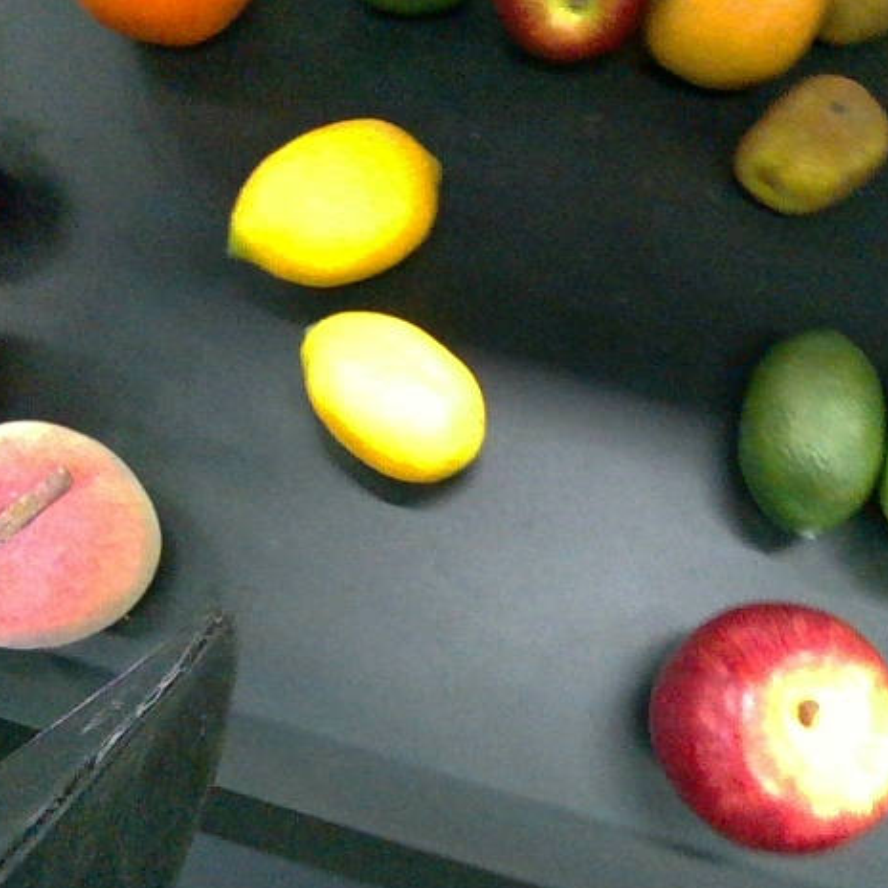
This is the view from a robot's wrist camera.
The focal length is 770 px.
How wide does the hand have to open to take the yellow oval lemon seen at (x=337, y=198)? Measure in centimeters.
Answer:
7.4 centimeters
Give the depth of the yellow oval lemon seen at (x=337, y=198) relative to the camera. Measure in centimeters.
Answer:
30.6 centimeters
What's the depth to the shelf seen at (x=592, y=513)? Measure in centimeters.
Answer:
32.5 centimeters
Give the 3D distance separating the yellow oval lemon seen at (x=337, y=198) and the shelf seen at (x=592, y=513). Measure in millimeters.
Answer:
167 millimeters
